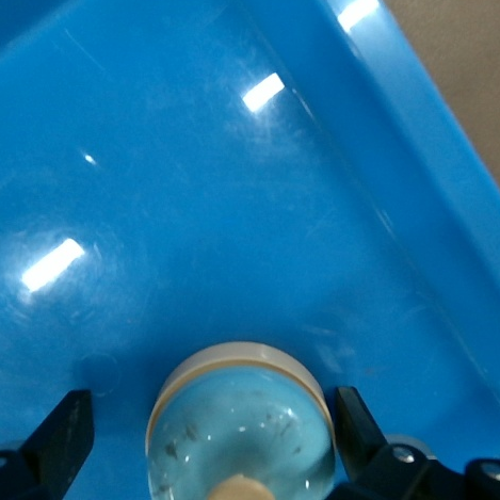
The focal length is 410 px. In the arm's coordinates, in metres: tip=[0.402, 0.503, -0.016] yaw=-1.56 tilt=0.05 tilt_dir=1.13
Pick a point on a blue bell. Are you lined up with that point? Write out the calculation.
Blue bell: at (240, 420)
Going straight down, the gripper lands at: (213, 396)
Gap right in the image ≈ 0.013 m
Gap up in the image ≈ 0.012 m (measured parallel to the ground, though from here the point appears below the landing spot)
Image right, in the arm's axes = (cos(yaw), sin(yaw)) = (cos(-1.56), sin(-1.56)) = (0.011, -1.000)
Image up, in the arm's axes = (-sin(yaw), cos(yaw)) = (1.000, 0.011)
Move = gap right * image right + gap up * image up = 0.013 * (0.011, -1.000) + 0.012 * (1.000, 0.011) = (0.012, -0.013) m
New position = tip + move = (0.402, 0.503) + (0.012, -0.013) = (0.414, 0.490) m
Distance to move = sqrt(0.012^2 + (-0.013)^2) = 0.018 m
Lined up (within 0.02 m)? 0.018 < 0.02, so yes
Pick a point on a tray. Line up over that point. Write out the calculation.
Tray: at (451, 179)
Going straight down, the gripper lands at: (213, 396)
Gap right in the image ≈ 0.071 m
Gap up in the image ≈ 0.081 m
Image right, in the arm's axes = (cos(yaw), sin(yaw)) = (cos(-1.56), sin(-1.56)) = (0.011, -1.000)
Image up, in the arm's axes = (-sin(yaw), cos(yaw)) = (1.000, 0.011)
Move = gap right * image right + gap up * image up = 0.071 * (0.011, -1.000) + 0.081 * (1.000, 0.011) = (0.082, -0.070) m
New position = tip + move = (0.402, 0.503) + (0.082, -0.070) = (0.484, 0.433) m
Distance to move = sqrt(0.082^2 + (-0.070)^2) = 0.108 m
Lined up to begin with (within 0.02 m)? 0.108 >= 0.02, so no
